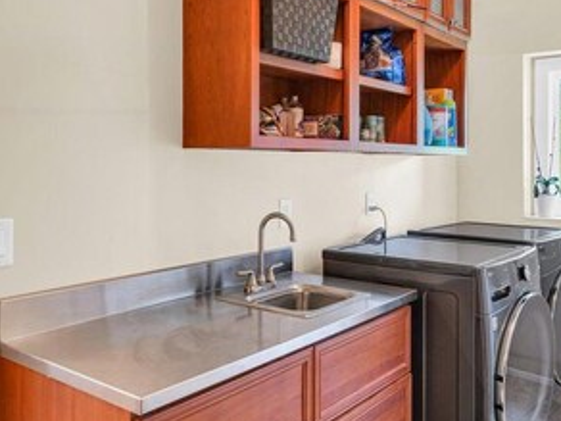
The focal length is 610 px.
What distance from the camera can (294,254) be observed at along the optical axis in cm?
243

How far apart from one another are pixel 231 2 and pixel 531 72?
2.36m

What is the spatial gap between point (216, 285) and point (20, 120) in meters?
0.85

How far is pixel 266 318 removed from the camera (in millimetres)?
1749

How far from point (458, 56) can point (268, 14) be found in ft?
5.16

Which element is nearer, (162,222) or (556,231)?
(162,222)

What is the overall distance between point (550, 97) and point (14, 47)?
9.71 ft

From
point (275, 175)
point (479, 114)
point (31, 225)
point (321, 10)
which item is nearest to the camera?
point (31, 225)

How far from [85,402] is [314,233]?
4.54 feet

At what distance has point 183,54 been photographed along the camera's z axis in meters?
1.89

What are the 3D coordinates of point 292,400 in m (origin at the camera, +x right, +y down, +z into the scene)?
(0.03, 0.48, 1.58)

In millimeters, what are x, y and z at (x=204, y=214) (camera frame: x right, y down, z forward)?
(-253, 9, 2026)

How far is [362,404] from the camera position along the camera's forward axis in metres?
1.86

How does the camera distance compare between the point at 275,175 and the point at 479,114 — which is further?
the point at 479,114

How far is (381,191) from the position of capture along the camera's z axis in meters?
2.95

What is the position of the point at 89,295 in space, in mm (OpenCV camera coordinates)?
(-521, 226, 1671)

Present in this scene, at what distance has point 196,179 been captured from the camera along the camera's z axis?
199cm

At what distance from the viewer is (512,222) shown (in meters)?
3.52

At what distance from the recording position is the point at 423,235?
2.99 m

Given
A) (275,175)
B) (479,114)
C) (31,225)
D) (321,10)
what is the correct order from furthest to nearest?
(479,114) > (275,175) > (321,10) > (31,225)

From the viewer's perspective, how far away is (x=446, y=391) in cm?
210

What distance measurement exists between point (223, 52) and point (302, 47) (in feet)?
0.79

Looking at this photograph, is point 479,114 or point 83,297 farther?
point 479,114
